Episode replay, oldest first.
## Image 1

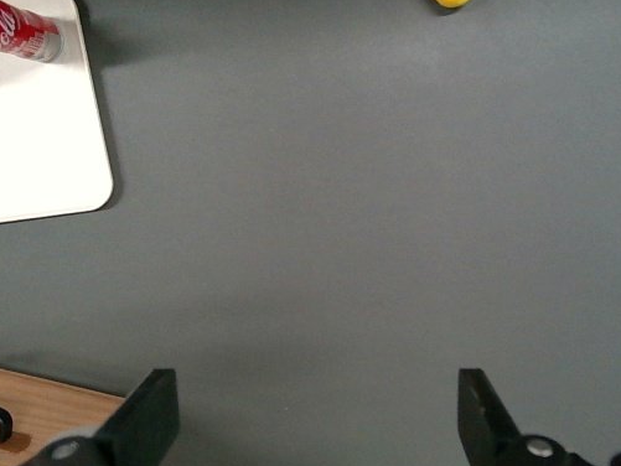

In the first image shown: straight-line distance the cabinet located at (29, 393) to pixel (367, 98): 557 mm
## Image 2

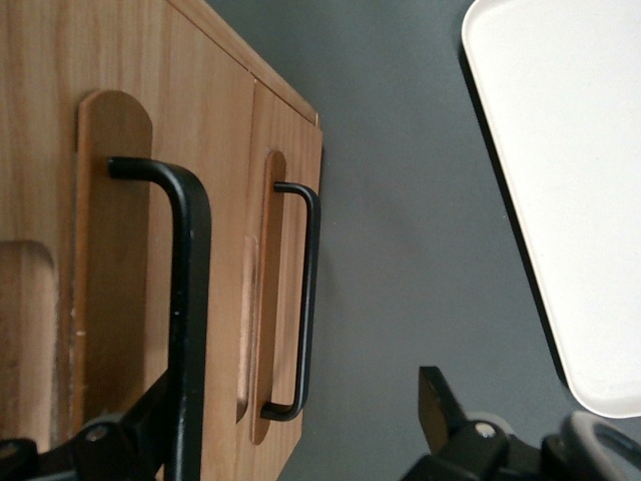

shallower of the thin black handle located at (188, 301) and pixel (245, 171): the thin black handle located at (188, 301)
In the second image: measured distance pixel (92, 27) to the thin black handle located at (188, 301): 93 mm
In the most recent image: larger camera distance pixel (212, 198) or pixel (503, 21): pixel (503, 21)
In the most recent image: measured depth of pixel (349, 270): 388 mm
